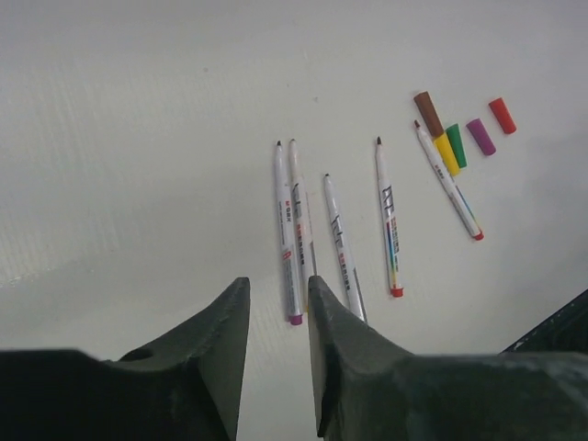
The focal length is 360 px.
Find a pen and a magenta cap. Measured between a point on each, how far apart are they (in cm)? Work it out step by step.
Pen: at (462, 209), depth ≈ 34.0 cm
Magenta cap: at (474, 126), depth ≈ 35.0 cm
Difference across the image ≈ 8.4 cm
Depth difference = 35.0 - 34.0 = 1.0 cm
Distance = √(difference across the image² + depth difference²) = √(8.4² + 1.0²) = 8.5 cm
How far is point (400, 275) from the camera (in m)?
0.302
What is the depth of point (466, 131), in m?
0.354
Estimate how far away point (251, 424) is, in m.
0.243
